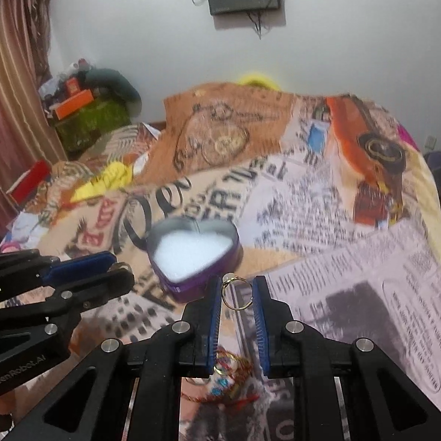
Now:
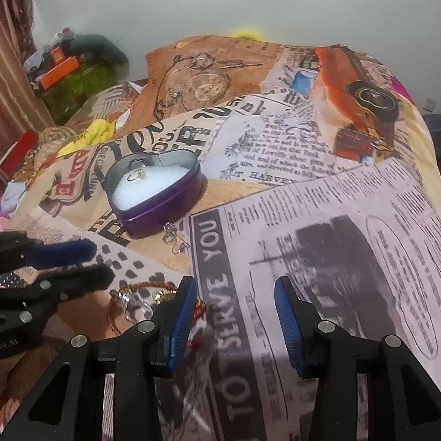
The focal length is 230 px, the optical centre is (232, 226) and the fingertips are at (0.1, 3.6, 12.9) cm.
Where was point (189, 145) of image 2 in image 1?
[221, 210]
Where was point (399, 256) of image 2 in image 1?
[410, 313]
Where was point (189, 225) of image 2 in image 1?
[232, 293]
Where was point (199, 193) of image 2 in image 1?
[237, 262]
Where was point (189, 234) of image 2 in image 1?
[232, 302]
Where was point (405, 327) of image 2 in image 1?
[414, 370]
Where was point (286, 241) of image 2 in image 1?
[318, 307]
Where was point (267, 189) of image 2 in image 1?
[299, 259]
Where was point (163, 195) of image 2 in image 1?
[209, 267]
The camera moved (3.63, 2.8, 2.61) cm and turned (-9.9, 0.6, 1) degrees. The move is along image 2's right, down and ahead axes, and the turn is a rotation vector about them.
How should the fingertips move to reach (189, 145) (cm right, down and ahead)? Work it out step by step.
Match in image 1: (221, 210)
Lens distortion: too large to triangulate
Estimated depth ≈ 28.4 cm
Right of the camera ≈ -5.7 cm
Down from the camera ≈ -10.6 cm
From the fingertips = (right, down, depth) - fingertips = (-5.7, -10.6, 28.4) - (0.1, 3.6, 12.9) = (-5.8, -14.2, 15.5) cm
If I closed now, would that point be between the fingertips? no
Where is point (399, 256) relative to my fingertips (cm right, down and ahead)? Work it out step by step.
Match in image 1: (410, 313)
Lens distortion: too large to triangulate
Estimated depth ≈ 15.3 cm
Right of the camera ≈ 13.9 cm
Down from the camera ≈ 2.5 cm
From the fingertips = (right, down, depth) - fingertips = (13.9, 2.5, 15.3) - (0.1, 3.6, 12.9) = (13.8, -1.1, 2.4) cm
If I closed now, would that point be between the fingertips? no
